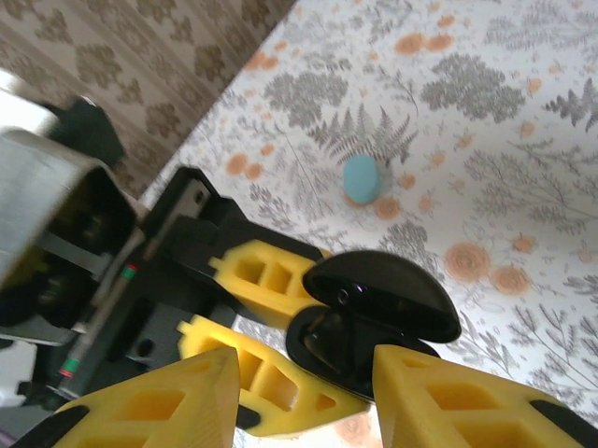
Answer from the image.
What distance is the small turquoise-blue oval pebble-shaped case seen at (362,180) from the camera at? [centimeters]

about 42.7 centimeters

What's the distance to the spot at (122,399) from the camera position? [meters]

about 0.066 meters

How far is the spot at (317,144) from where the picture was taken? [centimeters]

about 51.2 centimeters

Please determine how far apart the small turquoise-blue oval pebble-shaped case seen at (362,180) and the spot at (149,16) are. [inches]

about 18.1 inches

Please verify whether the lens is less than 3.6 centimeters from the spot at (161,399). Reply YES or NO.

NO

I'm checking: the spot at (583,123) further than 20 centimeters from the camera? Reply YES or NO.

YES

